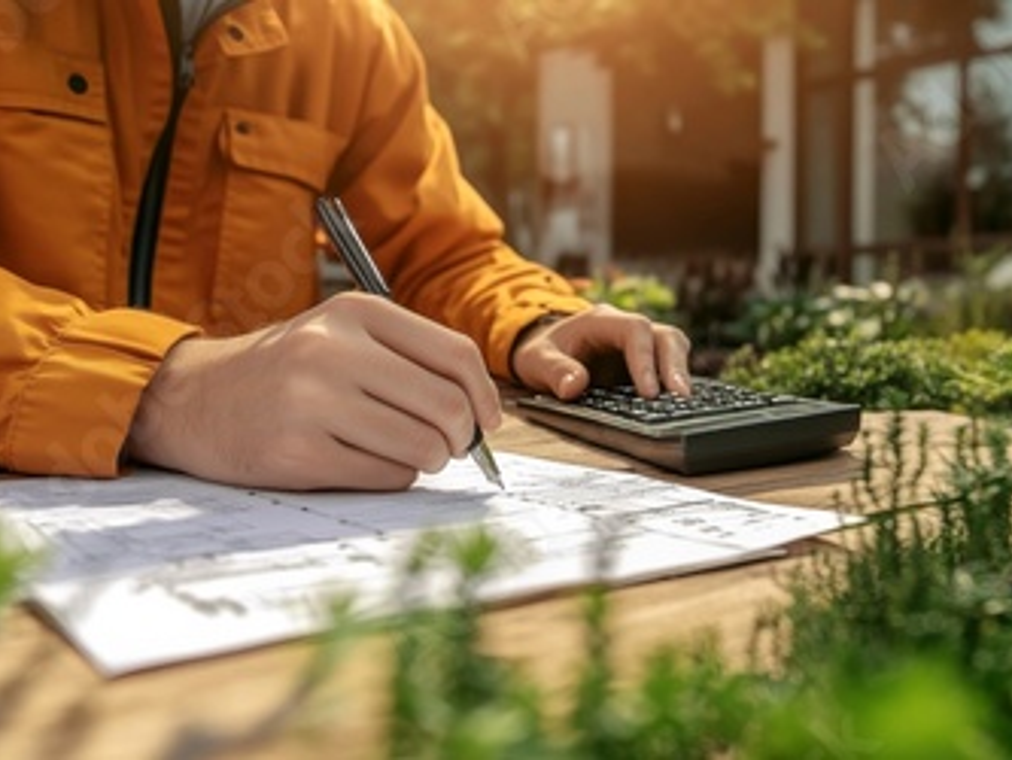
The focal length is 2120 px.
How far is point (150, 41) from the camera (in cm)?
110.2
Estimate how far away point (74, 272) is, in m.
1.09
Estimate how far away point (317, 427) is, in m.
0.79
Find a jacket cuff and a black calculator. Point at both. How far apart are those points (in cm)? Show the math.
Jacket cuff: at (86, 393), depth ≈ 83.2 cm
Black calculator: at (700, 424), depth ≈ 88.2 cm
Offset in the image plane ≈ 24.4 cm
Depth offset = 88.2 − 83.2 = 5.0 cm
Straight-line distance = √(offset in the image plane² + depth offset²) = √(24.4² + 5.0²) = 24.9 cm
